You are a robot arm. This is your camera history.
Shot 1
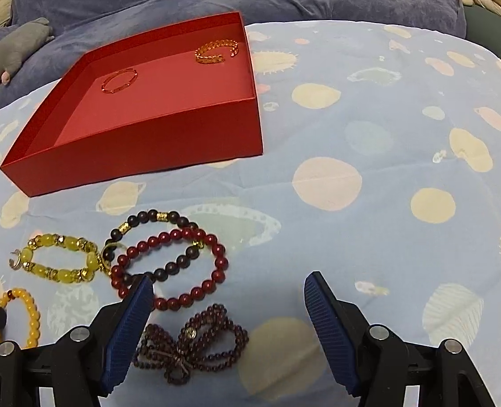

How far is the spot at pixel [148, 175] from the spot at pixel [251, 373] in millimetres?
160
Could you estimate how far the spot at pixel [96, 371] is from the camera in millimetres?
58
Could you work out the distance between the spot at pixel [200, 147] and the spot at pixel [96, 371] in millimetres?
157
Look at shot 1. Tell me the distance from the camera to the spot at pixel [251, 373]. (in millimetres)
119
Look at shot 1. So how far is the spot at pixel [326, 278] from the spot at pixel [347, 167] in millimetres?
84
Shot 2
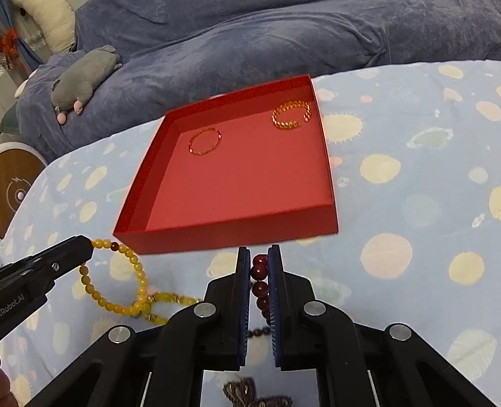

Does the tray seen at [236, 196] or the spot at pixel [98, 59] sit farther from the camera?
spot at pixel [98, 59]
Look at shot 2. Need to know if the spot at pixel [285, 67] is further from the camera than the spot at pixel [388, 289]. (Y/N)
Y
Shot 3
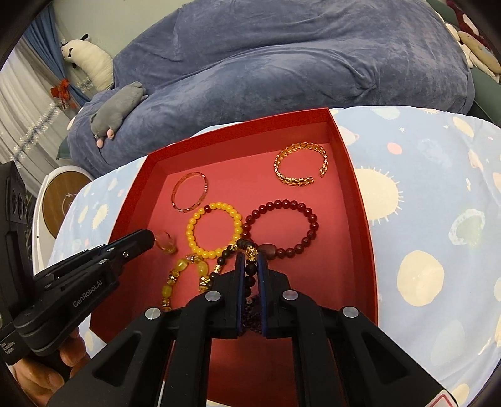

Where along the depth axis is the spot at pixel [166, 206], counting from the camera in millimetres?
238
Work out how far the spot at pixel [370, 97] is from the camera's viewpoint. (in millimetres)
502
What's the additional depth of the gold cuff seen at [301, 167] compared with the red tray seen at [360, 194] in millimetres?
89
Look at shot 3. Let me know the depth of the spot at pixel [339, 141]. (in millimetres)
142
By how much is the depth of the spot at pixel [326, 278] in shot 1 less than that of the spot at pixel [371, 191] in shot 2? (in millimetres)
123
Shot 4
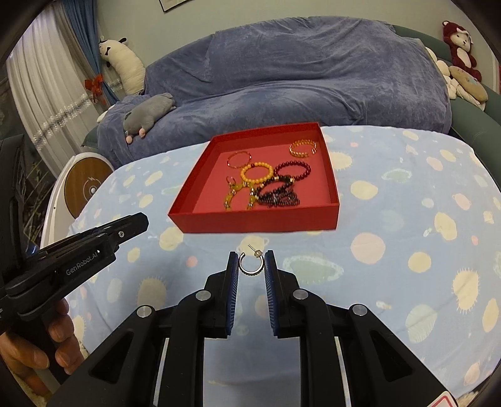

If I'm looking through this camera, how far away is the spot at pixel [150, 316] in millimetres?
61
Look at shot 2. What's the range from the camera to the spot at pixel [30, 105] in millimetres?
965
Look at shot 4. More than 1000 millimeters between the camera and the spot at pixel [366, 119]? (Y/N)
N
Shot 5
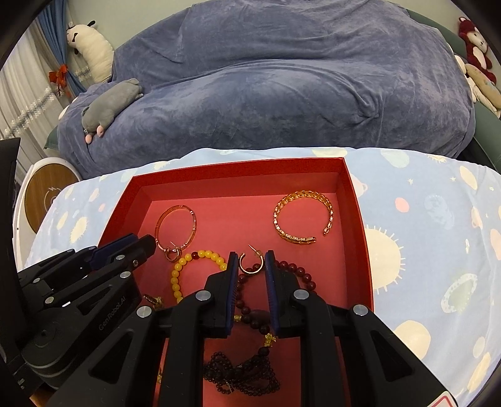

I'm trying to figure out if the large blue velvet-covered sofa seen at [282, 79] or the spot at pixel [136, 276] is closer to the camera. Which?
spot at pixel [136, 276]
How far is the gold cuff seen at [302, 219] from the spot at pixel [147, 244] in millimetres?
141
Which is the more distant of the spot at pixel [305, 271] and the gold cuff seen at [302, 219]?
gold cuff seen at [302, 219]
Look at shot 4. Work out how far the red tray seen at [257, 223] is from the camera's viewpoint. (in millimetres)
254
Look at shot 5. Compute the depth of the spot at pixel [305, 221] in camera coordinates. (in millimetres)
179
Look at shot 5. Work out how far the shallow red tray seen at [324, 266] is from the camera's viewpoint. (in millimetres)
152
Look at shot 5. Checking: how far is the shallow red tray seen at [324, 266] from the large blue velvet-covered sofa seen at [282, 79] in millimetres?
634
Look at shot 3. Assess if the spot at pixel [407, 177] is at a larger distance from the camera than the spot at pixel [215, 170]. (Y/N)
N
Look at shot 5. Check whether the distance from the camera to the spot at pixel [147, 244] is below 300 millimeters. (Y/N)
Y
